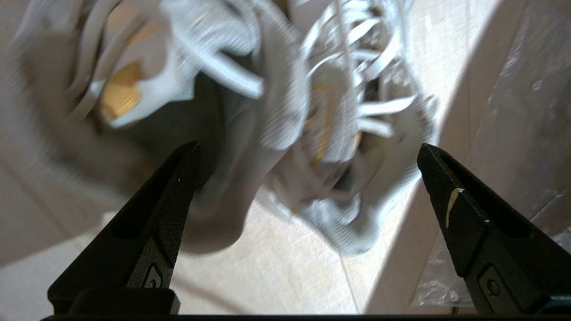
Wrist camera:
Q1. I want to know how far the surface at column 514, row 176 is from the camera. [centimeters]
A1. about 39.8 cm

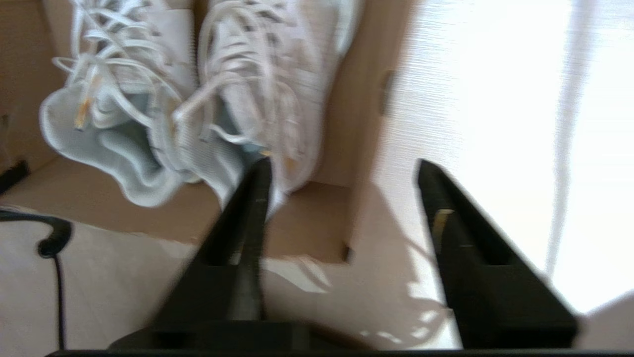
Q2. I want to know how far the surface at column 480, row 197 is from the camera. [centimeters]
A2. about 36.7 cm

